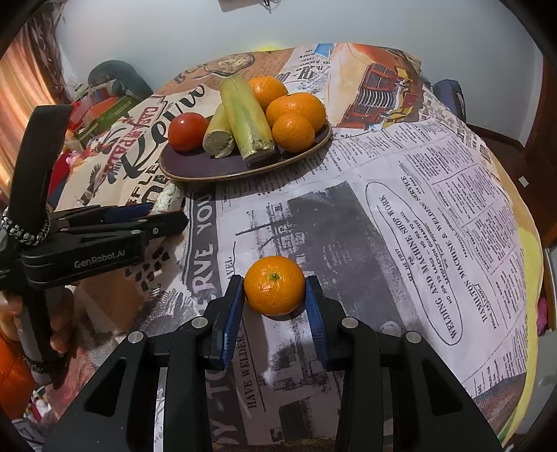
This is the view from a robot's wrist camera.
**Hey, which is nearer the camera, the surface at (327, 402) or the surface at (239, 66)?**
surface at (327, 402)

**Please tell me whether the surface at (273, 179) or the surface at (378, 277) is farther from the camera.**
surface at (273, 179)

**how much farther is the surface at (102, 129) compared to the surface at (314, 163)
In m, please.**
0.777

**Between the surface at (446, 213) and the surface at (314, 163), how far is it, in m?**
0.124

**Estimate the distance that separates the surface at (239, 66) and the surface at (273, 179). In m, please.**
0.434

